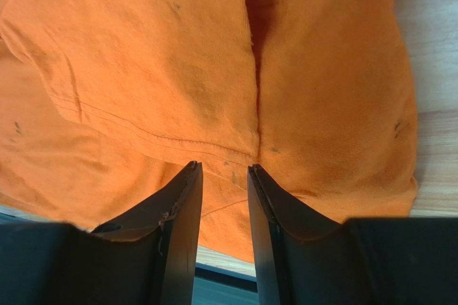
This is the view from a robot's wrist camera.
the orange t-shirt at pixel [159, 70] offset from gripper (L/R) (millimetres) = left 31
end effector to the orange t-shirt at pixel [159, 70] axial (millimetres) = 35
